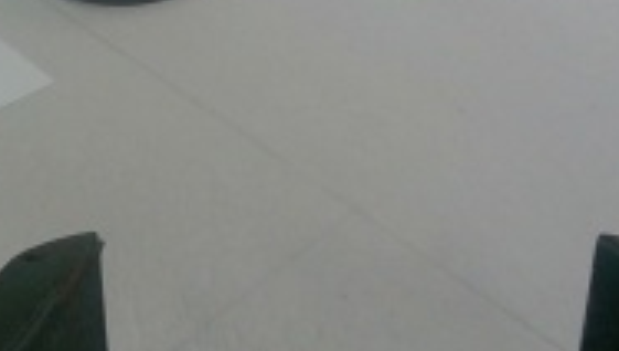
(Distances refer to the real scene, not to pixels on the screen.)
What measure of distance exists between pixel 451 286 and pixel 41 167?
0.124 metres

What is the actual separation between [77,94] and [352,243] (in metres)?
0.108

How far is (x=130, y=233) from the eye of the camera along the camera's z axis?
0.195m

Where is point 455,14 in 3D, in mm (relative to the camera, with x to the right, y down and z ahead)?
(56, -61, 287)

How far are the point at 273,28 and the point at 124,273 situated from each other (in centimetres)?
12.5

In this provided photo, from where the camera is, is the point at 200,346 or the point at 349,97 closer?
the point at 200,346

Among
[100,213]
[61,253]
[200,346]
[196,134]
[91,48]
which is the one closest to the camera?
[61,253]

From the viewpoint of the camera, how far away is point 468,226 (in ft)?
0.670

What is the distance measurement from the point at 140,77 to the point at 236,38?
0.041 metres

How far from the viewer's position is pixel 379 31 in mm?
277

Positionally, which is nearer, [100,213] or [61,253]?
[61,253]

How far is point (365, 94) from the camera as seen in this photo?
248 millimetres

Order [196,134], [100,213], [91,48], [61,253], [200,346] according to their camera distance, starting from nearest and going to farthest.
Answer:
[61,253] < [200,346] < [100,213] < [196,134] < [91,48]

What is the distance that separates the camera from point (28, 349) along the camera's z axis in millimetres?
69

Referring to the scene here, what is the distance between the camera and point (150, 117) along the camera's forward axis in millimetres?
232

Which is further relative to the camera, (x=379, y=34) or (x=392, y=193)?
(x=379, y=34)

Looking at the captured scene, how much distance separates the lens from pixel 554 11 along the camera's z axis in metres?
0.294

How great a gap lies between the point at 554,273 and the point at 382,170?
5.8cm

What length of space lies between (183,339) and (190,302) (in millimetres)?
11

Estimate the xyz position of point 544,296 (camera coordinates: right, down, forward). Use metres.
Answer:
(0.061, 0.032, 0.187)

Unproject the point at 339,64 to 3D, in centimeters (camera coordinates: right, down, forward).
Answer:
(1.0, -3.8, 25.9)

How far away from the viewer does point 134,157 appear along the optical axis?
0.218 meters

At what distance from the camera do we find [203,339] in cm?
17.1
